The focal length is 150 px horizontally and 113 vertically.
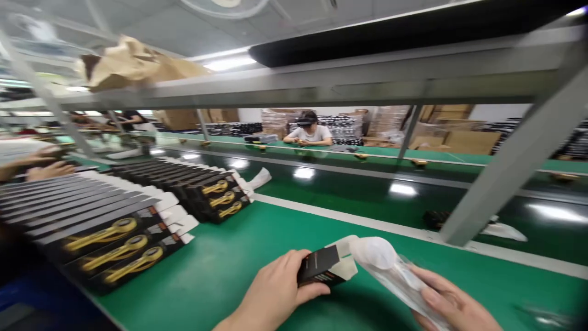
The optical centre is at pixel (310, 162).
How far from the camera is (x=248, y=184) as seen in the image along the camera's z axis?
0.54 meters

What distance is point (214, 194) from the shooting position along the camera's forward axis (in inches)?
15.63

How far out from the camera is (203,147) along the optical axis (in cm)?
152.1

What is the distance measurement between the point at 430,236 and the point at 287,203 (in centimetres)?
40.7

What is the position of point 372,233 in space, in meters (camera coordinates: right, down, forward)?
(0.166, 0.251, 0.389)

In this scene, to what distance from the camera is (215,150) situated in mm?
1630

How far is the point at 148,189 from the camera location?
0.39 metres

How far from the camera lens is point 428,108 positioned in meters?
3.50

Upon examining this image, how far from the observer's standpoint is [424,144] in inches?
124.74

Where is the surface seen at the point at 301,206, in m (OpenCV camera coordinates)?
(-0.029, 0.187, 0.472)

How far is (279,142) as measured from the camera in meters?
1.61

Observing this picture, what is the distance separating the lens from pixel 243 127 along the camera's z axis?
5567 millimetres

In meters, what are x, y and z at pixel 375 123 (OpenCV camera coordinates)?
(2.062, -1.673, 4.643)
